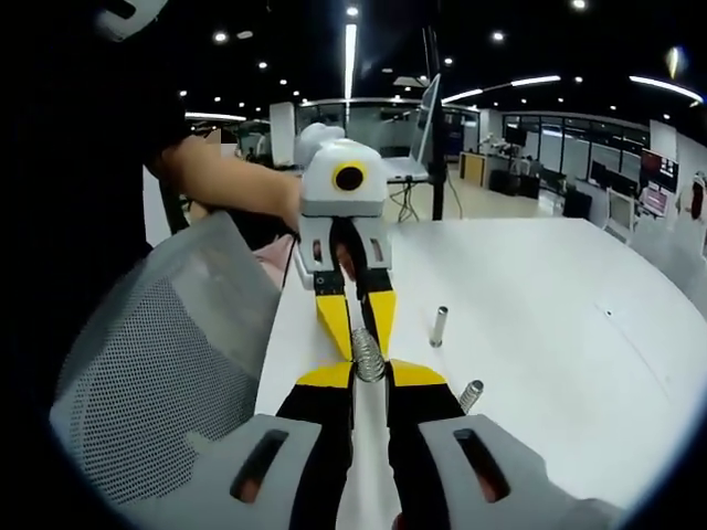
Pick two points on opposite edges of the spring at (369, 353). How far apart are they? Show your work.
True span ≈ 1.6 cm
Edges: (354, 357), (380, 351)
Span in pixels = sqrt((380 - 354)^2 + (357 - 351)^2) = 27 px
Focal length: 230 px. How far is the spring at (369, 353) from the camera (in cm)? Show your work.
Distance = focal length * true span / span in pixels = 230 * 1.6 / 27 = 13.6 cm
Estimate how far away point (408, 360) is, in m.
0.26
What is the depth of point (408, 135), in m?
5.01
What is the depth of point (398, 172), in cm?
53.6
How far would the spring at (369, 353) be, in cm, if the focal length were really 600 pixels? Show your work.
Distance = focal length * true span / span in pixels = 600 * 1.6 / 27 = 35.6 cm
